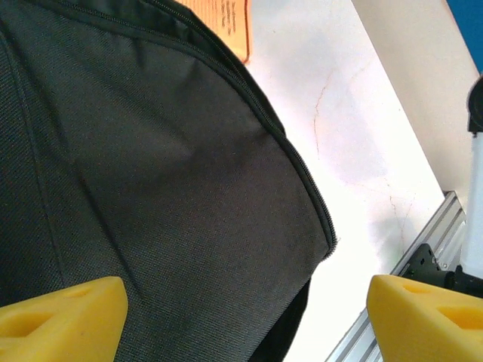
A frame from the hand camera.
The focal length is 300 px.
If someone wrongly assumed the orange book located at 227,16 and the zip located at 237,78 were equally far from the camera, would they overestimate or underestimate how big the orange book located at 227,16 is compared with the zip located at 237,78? Underestimate
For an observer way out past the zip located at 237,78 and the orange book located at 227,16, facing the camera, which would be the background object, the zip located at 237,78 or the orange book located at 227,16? The zip
